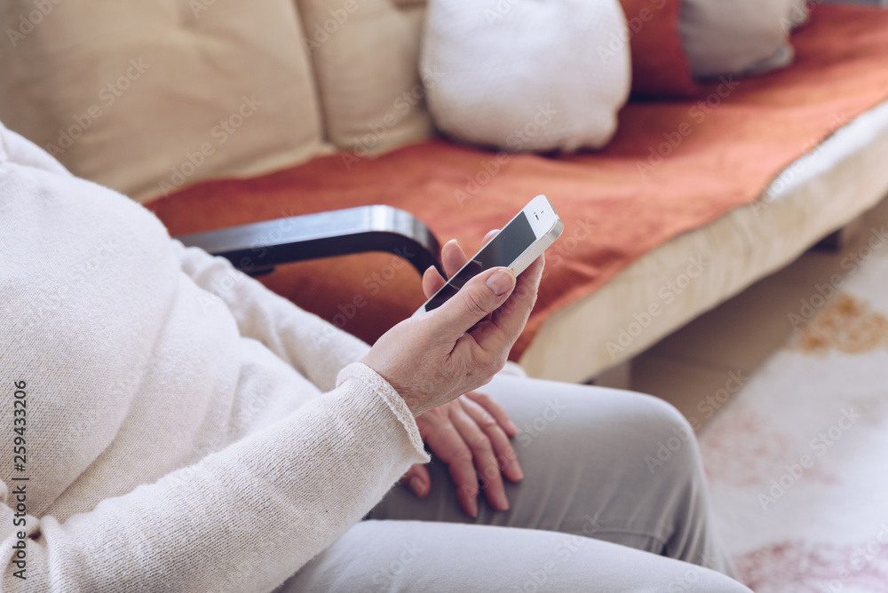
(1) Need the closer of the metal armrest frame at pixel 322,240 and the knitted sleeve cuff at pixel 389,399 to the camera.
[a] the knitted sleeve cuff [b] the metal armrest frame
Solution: a
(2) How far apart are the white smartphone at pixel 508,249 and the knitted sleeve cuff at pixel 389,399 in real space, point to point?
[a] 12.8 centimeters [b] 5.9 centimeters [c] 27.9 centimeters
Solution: a
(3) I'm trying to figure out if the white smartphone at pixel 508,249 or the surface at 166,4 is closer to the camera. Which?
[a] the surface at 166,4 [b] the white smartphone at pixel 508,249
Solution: b
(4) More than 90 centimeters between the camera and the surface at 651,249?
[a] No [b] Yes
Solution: b
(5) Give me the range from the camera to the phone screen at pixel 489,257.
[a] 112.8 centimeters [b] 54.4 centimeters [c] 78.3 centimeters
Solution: c
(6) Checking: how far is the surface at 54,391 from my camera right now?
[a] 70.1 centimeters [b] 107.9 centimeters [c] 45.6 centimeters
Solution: a
